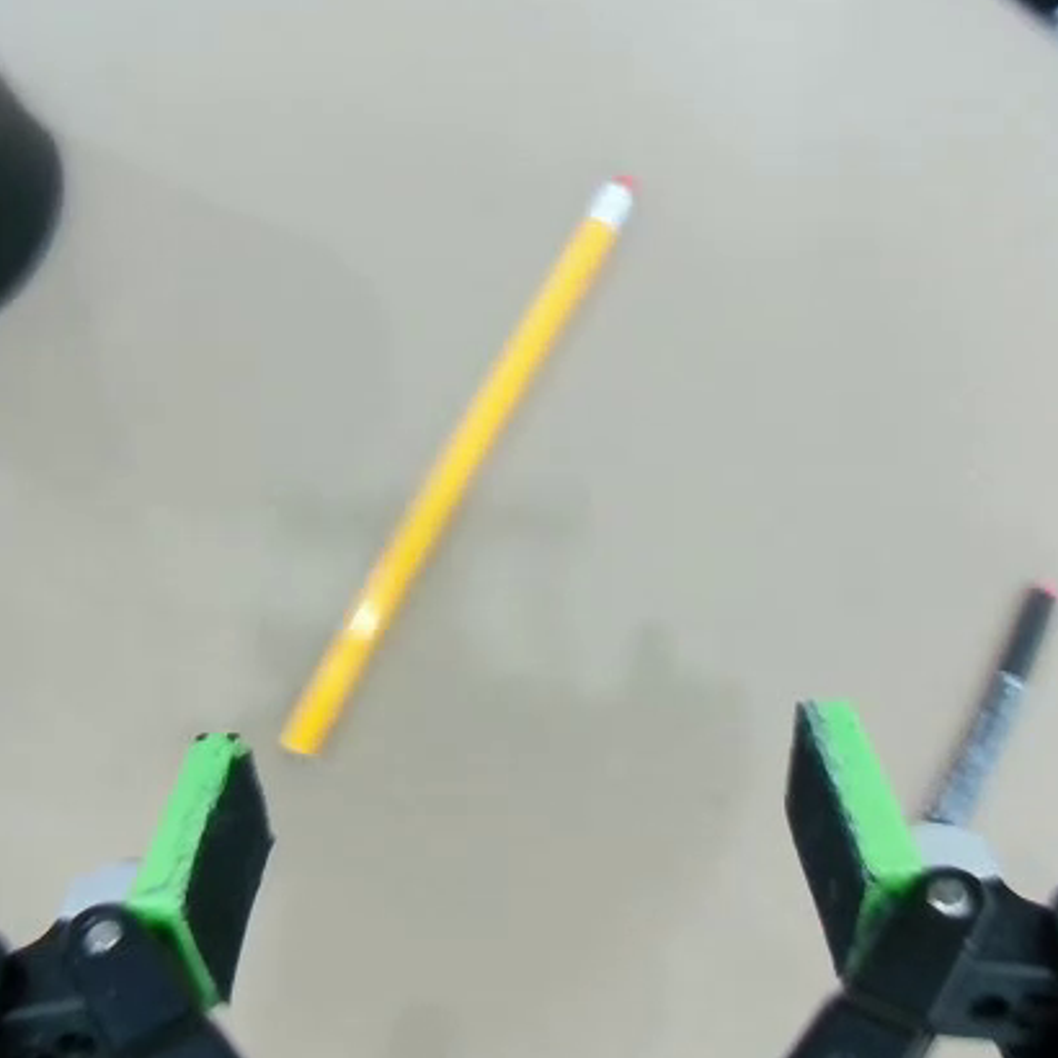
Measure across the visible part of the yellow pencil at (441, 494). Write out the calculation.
Physical span ≈ 18.8 cm
Opposite edges: (293, 749), (626, 178)
Span in pixels = sqrt((626 - 293)^2 + (749 - 178)^2) = 661 px
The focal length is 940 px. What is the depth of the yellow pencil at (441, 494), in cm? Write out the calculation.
Distance from the camera = focal length * physical span / span in pixels = 940 * 18.8 / 661 = 26.7 cm
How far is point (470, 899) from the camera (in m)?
0.247
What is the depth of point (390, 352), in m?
0.253
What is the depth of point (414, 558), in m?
0.249
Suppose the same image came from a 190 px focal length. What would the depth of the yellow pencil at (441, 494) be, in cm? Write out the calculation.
Distance from the camera = focal length * physical span / span in pixels = 190 * 18.8 / 661 = 5.4 cm
